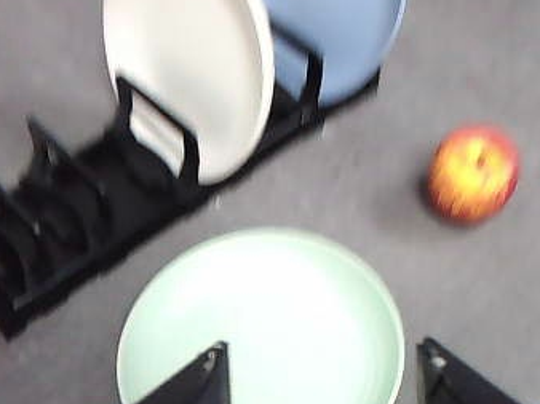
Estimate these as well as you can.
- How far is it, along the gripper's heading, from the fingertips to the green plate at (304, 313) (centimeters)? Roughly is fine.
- about 37 cm
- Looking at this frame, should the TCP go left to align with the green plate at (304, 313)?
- yep
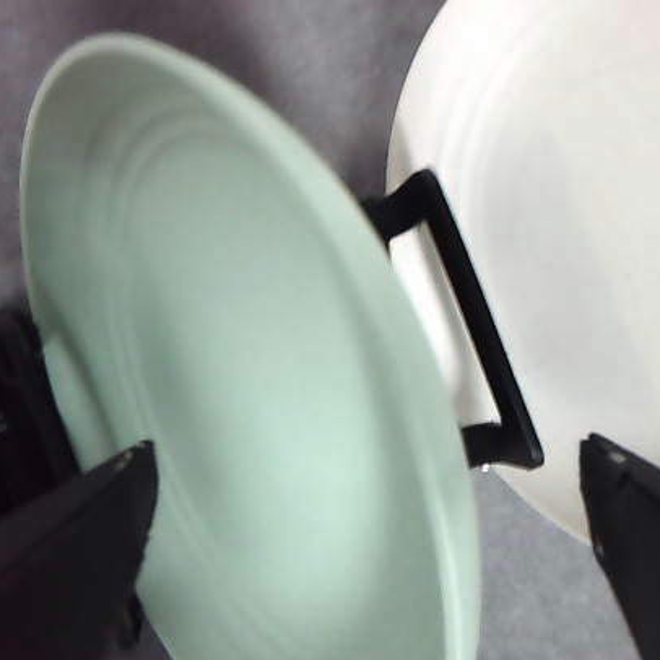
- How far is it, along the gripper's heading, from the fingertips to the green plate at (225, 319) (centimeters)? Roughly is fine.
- about 8 cm
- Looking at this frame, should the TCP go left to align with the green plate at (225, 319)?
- yep
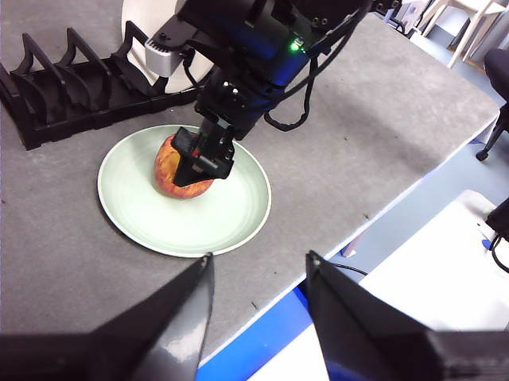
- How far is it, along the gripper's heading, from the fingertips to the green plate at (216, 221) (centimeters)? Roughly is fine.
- about 27 cm
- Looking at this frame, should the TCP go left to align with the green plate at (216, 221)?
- yep
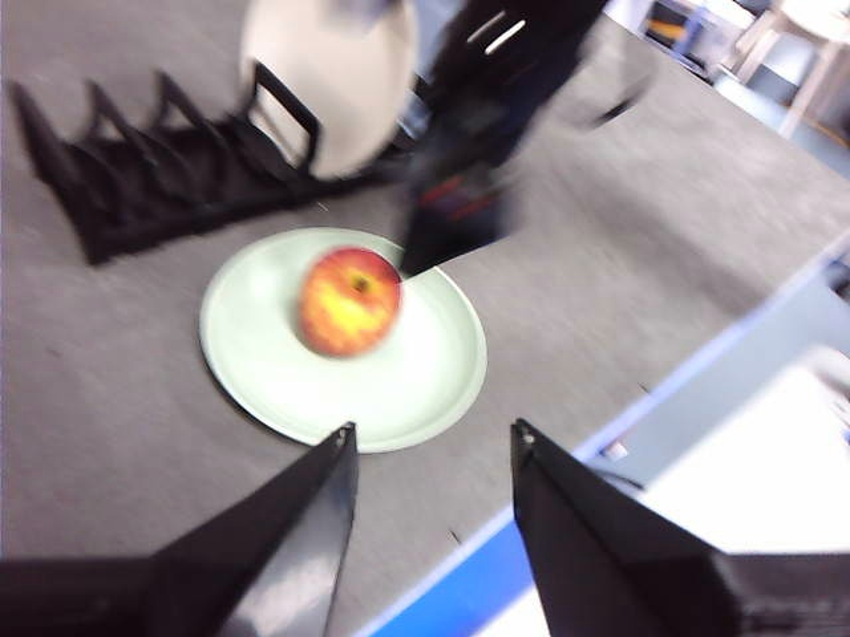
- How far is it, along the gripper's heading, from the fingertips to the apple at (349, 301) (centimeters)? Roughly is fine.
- about 26 cm
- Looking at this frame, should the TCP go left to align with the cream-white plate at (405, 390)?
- yep
